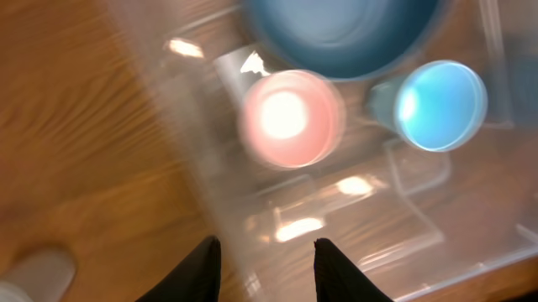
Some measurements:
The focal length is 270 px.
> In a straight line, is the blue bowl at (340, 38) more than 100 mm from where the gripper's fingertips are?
yes
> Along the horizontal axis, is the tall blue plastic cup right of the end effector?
yes
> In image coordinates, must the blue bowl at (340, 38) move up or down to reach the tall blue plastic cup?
down
